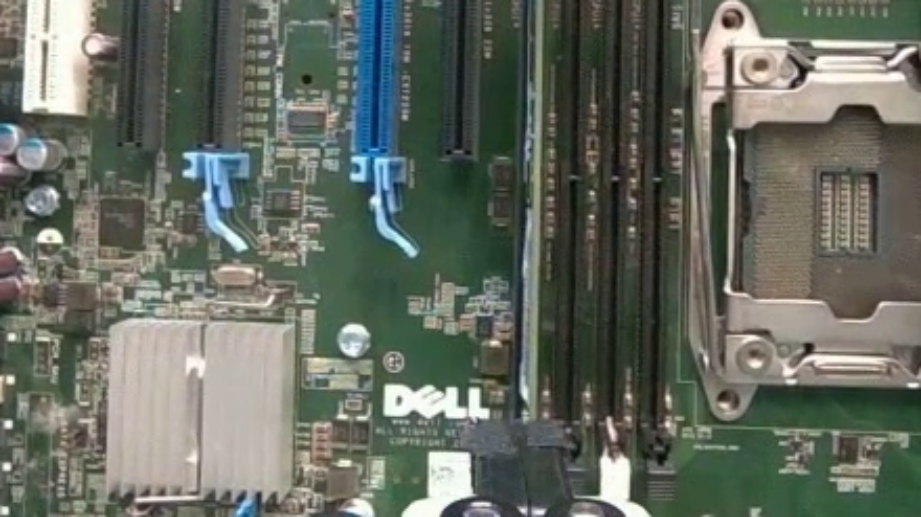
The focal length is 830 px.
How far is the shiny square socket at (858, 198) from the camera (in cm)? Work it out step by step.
Physical span ≈ 8.4 cm
Endpoints: (854, 387), (863, 42)
Span in the image = √((863 − 854)² + (387 − 42)²) = 345 px
Distance from the camera = focal length × physical span ÷ span in the image = 830 × 8.4 ÷ 345 = 20.2 cm
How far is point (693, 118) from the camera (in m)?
0.205
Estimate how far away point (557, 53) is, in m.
0.208
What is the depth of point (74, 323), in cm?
21.3
